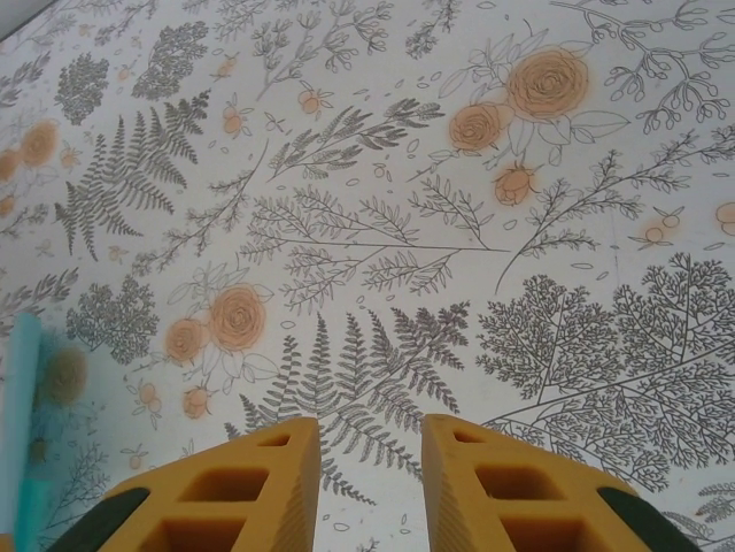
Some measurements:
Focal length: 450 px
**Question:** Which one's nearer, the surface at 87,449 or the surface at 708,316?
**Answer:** Should be the surface at 708,316.

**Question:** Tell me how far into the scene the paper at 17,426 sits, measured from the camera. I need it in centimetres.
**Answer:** Estimated at 26.8 cm.

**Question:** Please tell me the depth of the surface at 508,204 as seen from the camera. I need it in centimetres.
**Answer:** Roughly 22.8 cm from the viewpoint.

